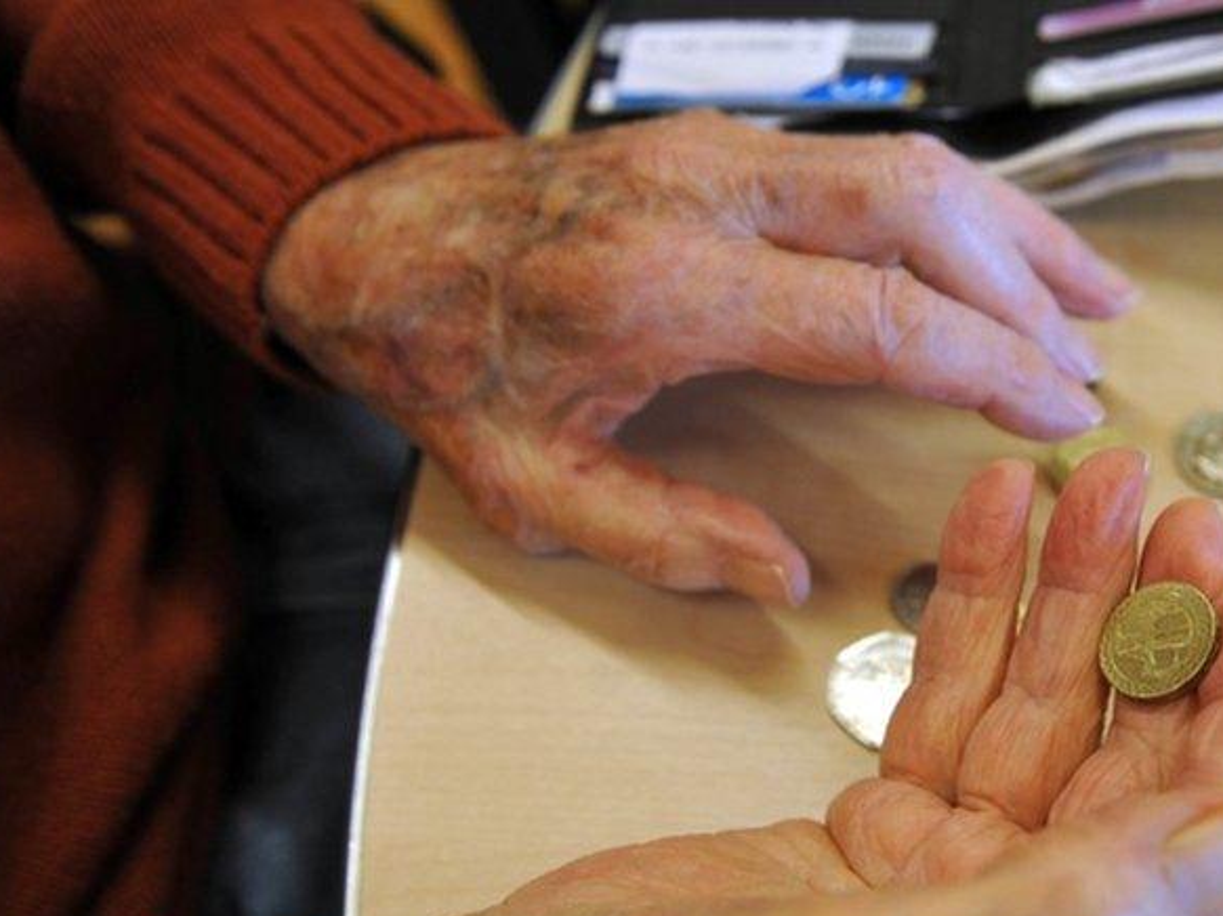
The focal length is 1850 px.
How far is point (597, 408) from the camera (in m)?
0.384
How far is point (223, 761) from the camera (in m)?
0.423
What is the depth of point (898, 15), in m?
0.425
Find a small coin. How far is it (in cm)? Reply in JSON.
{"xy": [871, 683], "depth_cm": 36.4}
